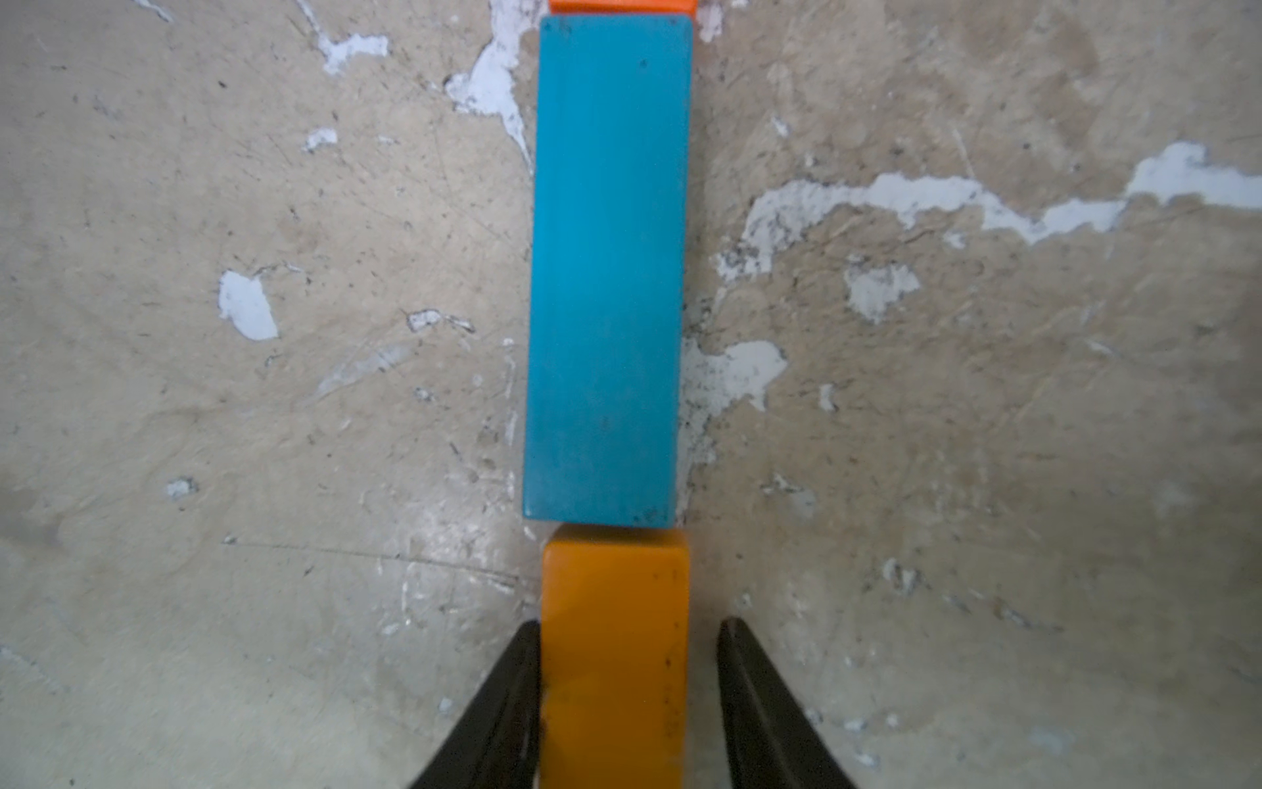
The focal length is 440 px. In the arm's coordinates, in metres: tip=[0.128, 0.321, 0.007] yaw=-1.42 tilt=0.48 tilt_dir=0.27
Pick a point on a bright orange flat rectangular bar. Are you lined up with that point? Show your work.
Bright orange flat rectangular bar: pixel (616, 650)
Going straight down, the gripper lands at: (629, 646)
Error right in the image: about -0.002 m
Error up in the image: about 0.005 m
Image right, in the arm's axes = (cos(yaw), sin(yaw)) = (cos(-1.42), sin(-1.42)) = (0.150, -0.989)
Image up, in the arm's axes = (-sin(yaw), cos(yaw)) = (0.989, 0.150)
Move = error right * image right + error up * image up = -0.002 * (0.150, -0.989) + 0.005 * (0.989, 0.150) = (0.005, 0.003) m
New position = tip + move = (0.128, 0.321) + (0.005, 0.003) = (0.133, 0.324) m
Length of the move = sqrt(0.005^2 + 0.003^2) = 0.006 m
Lined up (within 0.02 m)? 0.006 < 0.02, so yes
